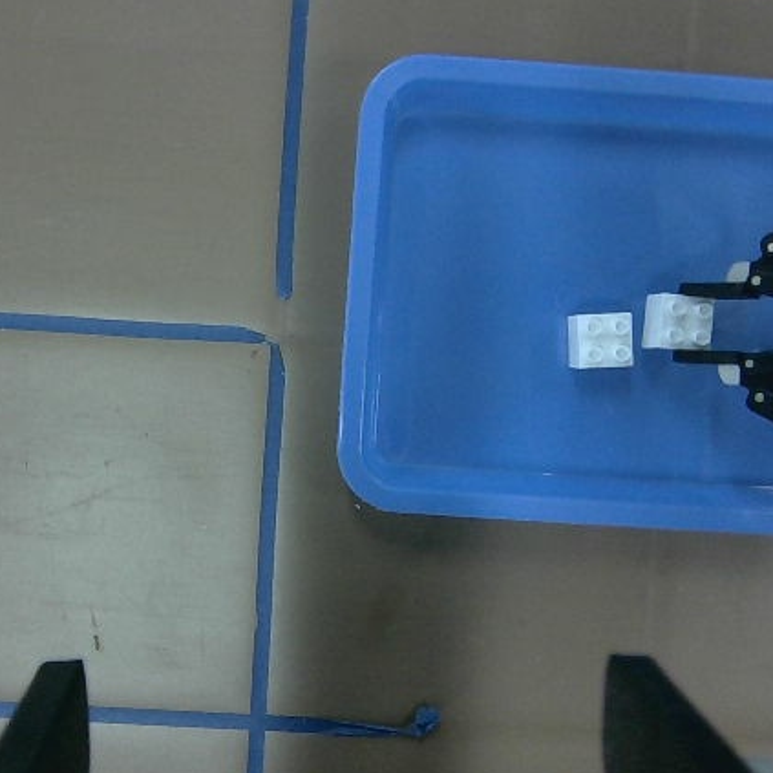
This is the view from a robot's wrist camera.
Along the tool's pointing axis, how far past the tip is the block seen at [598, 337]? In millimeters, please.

Around 343 mm to go.

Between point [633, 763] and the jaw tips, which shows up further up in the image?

The jaw tips are further up in the image.

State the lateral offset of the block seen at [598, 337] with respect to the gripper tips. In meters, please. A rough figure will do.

Estimate: 0.17 m right.

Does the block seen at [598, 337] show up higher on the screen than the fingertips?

Yes.

